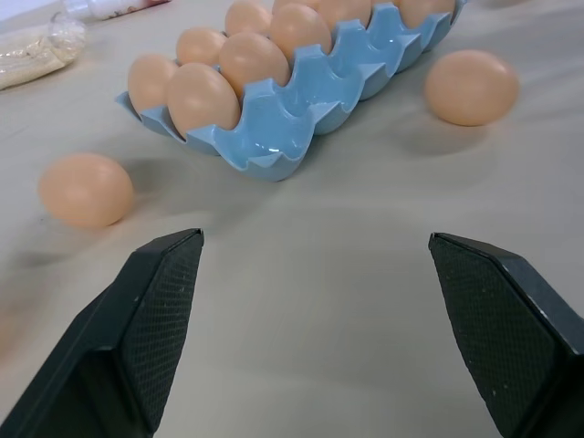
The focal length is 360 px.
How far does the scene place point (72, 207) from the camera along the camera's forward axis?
17.5cm

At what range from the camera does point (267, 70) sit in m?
0.201

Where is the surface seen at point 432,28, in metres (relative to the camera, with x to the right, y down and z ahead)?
(0.095, -0.130, 0.240)

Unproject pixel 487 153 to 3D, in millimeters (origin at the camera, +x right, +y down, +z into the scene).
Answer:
(102, -34, 185)

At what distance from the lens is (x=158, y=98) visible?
0.215 meters

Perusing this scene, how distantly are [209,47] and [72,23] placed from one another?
0.858 ft

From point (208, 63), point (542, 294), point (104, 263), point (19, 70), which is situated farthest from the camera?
point (19, 70)

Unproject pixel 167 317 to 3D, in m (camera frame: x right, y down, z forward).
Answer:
(-0.026, 0.020, 0.074)

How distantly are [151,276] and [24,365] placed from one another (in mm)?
114

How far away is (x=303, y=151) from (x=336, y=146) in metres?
0.037

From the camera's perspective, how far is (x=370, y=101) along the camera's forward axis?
0.236 metres

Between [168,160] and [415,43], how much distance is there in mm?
175

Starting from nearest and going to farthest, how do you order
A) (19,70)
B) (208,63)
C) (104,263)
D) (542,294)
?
(542,294) → (104,263) → (208,63) → (19,70)

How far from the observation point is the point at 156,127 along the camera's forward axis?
8.51 inches

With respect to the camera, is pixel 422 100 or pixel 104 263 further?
pixel 422 100

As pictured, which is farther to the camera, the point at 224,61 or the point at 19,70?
the point at 19,70

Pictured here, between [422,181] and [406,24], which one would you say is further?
[406,24]

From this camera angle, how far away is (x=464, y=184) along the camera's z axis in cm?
17.2

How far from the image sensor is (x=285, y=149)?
0.190 meters

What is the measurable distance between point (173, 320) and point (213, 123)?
0.138 metres

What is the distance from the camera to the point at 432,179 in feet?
0.582

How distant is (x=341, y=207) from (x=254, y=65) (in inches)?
3.79

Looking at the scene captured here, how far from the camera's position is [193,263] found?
0.316ft
